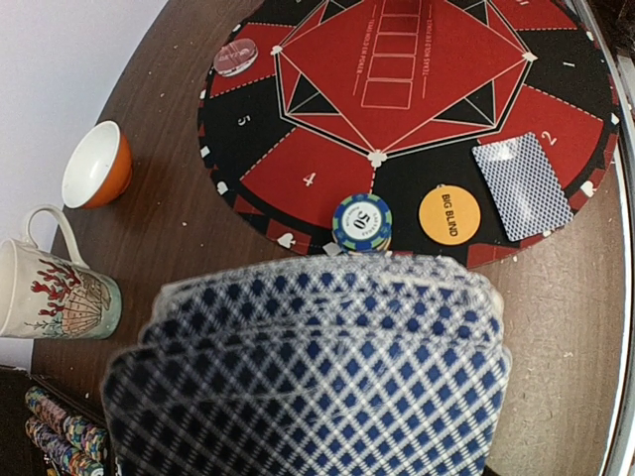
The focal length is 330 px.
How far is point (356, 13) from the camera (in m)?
0.337
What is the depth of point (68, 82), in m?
0.383
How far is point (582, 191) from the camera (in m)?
0.218
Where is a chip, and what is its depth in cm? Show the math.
Position in the image: (362, 218)
Endpoints: (332, 222), (391, 222)
Apparent size = 391 - 332 = 59 px
Actual size ≈ 3.9 cm
Distance from the camera = focal length · actual size / apparent size = 330 · 3.9 / 59 = 21.8 cm
